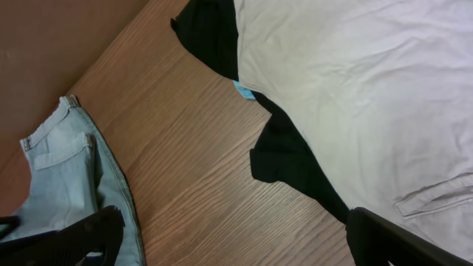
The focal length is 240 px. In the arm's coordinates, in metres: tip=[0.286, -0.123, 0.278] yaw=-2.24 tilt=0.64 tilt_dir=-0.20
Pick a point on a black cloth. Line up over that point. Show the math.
Black cloth: at (283, 162)
Spot straight below the gripper: (294, 179)
Gap right in the image ≈ -0.014 m
Gap up in the image ≈ 0.024 m
Image right, in the arm's axes = (cos(yaw), sin(yaw)) = (cos(-2.24), sin(-2.24)) = (-0.620, -0.784)
Image up, in the arm's axes = (-sin(yaw), cos(yaw)) = (0.784, -0.620)
Move = gap right × image right + gap up × image up = -0.014 × (-0.620, -0.784) + 0.024 × (0.784, -0.620) = (0.027, -0.004) m
New position = tip + move = (0.286, -0.123) + (0.027, -0.004) = (0.313, -0.127) m
Length of the move = √(0.027² + (-0.004)²) = 0.027 m
Lined up already (within 0.02 m)? 0.027 ≥ 0.02, so no
